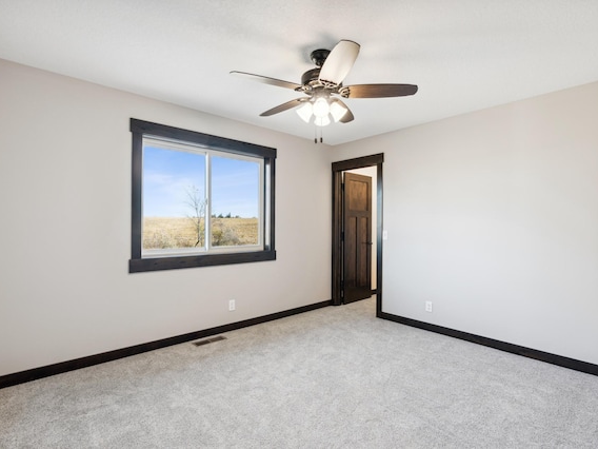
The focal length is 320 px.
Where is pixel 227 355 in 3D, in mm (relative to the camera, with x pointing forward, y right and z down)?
(3073, -674, 1248)

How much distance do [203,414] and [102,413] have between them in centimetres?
66

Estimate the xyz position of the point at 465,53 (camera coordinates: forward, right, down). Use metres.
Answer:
(2.28, 1.20, -1.23)

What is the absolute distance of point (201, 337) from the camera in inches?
140

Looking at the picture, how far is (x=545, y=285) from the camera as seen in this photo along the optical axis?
9.66 ft

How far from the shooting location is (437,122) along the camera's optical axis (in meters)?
3.76

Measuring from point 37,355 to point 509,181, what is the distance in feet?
14.7

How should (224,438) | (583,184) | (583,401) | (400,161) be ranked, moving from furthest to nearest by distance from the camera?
(400,161)
(583,184)
(583,401)
(224,438)

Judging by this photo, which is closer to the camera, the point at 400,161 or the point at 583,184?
the point at 583,184

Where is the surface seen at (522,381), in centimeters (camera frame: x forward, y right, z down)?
(256, 181, 126)

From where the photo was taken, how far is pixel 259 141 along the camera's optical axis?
13.5 ft

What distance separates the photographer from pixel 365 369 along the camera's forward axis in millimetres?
2768

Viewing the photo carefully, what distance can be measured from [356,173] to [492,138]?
92.2 inches

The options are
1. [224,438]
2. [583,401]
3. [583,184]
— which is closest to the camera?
[224,438]

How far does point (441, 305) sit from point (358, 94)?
267cm

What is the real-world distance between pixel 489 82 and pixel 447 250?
1786mm

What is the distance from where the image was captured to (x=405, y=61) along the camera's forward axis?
2412 mm

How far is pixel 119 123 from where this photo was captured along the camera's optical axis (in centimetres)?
303

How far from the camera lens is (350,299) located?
5.14m

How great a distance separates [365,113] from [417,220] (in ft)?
4.81

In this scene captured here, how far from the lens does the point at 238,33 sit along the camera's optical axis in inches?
83.0

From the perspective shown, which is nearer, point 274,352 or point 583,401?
point 583,401

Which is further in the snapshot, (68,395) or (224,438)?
(68,395)
